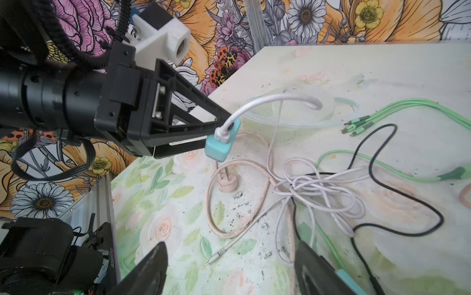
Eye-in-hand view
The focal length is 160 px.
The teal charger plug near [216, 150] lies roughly 88 mm from the fingertips.
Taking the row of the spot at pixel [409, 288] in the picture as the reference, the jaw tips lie above it.
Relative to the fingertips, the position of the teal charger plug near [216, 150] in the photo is higher.
